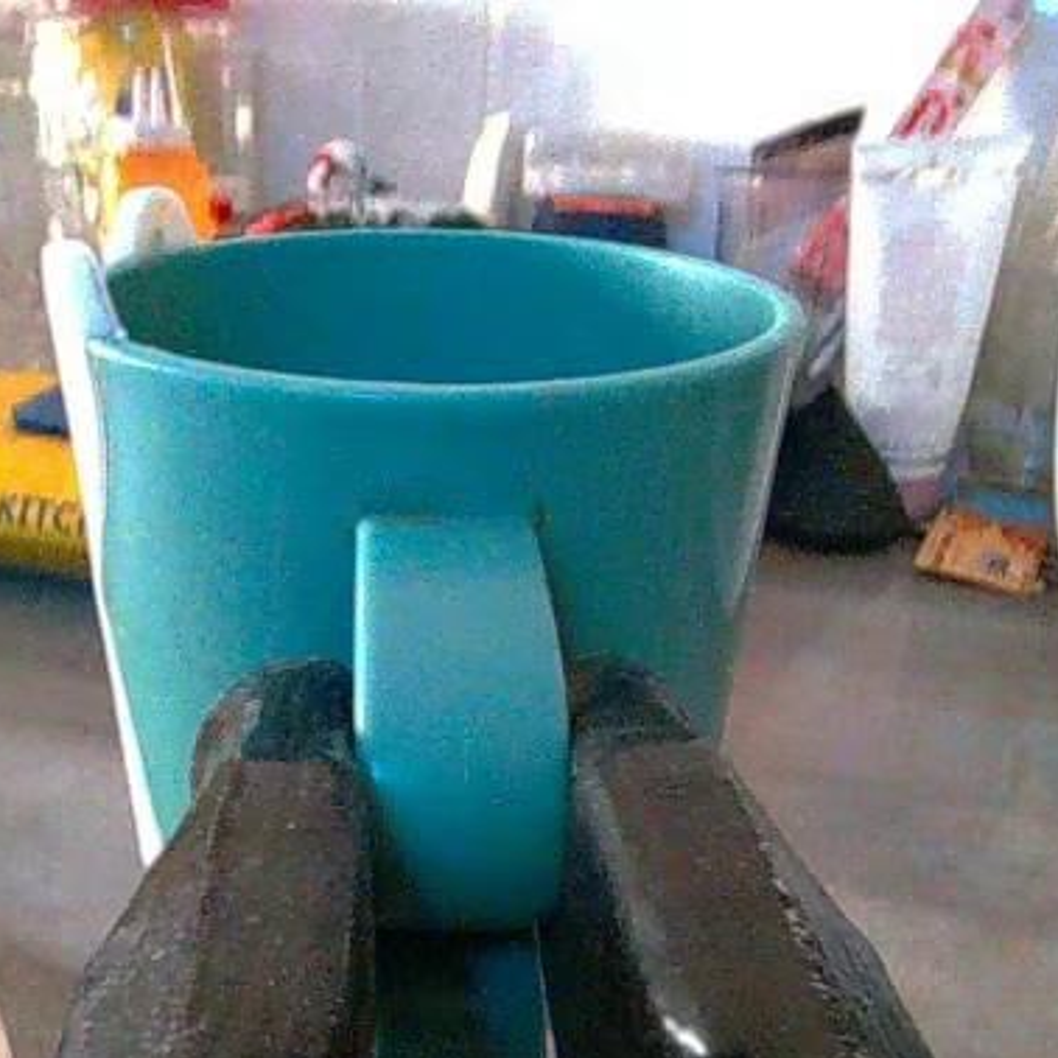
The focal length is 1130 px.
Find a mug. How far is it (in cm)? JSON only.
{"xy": [449, 463], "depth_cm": 9.2}
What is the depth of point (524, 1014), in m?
0.085
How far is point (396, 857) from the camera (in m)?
0.076
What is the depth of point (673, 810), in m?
0.071
